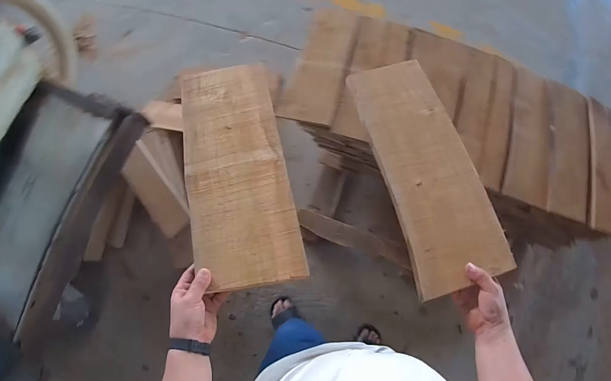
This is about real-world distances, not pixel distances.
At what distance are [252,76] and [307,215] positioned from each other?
2.419ft

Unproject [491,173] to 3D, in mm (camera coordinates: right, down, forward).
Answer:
(592, -56, 1079)

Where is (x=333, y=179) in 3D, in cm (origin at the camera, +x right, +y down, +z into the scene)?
(11.3, -4.5, 151.6)

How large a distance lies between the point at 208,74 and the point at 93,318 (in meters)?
1.298

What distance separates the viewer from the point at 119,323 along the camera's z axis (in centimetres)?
141.2

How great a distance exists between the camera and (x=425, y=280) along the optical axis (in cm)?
59.6

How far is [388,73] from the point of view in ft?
2.643

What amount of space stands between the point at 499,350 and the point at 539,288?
126.3 cm

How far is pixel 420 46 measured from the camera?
1.238 metres

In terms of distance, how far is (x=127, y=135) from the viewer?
2.631 feet

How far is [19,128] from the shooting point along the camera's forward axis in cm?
81.3

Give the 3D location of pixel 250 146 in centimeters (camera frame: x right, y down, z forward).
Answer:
(-10.5, -8.4, 71.1)

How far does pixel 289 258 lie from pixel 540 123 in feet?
3.517

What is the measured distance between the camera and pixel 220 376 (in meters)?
1.440

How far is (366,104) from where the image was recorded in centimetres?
76.7

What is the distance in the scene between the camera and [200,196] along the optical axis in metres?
0.645
